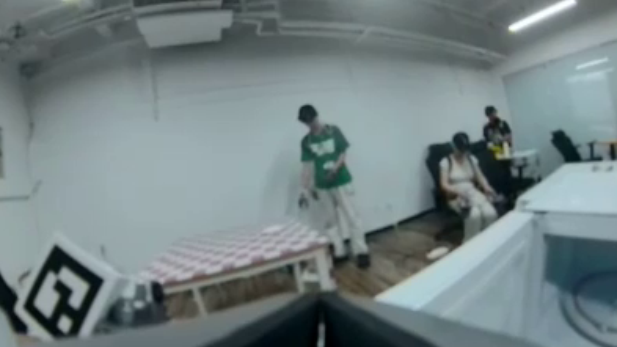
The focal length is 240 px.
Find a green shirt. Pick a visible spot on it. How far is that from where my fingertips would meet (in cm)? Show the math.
Where the fingertips would meet: pixel (304, 289), depth: about 10.7 cm
Green shirt: pixel (319, 149), depth: about 245.9 cm
Ahead = object depth - fingertip depth = 245.9 - 10.7 = 235.2 cm
Right of the fingertips: about 0.7 cm
Down from the fingertips: about -34.5 cm
Distance = sqrt(ahead^2 + right^2 + down^2) = sqrt(235.2^2 + 0.7^2 + (-34.5)^2) = 237.7 cm
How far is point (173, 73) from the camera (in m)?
2.50
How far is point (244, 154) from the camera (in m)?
2.77
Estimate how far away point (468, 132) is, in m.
4.04
